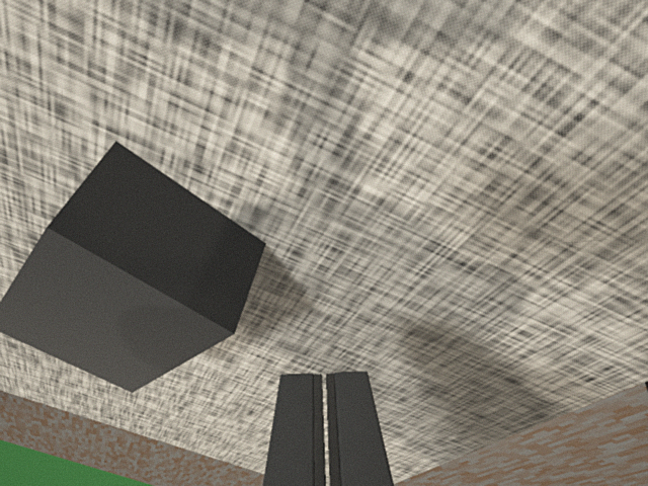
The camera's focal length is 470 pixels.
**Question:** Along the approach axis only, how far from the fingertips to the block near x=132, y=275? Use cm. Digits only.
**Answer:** 2.1

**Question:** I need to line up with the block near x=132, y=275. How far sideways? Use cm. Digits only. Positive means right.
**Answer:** -4.3

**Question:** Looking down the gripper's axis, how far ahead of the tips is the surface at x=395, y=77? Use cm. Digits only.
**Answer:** 2.8

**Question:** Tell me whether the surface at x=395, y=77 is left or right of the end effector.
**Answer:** right

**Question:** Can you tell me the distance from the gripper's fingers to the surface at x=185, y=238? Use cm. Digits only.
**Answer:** 5.5

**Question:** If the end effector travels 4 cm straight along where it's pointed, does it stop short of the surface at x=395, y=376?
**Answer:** yes

